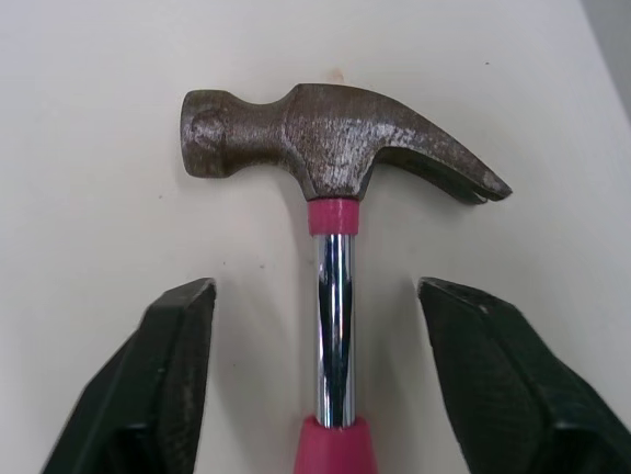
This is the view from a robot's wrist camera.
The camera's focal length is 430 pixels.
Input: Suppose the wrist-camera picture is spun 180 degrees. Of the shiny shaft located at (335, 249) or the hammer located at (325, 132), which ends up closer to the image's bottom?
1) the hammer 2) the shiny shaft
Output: 1
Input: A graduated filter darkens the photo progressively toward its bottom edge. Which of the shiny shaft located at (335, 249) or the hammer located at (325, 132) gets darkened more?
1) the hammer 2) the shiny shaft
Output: 2
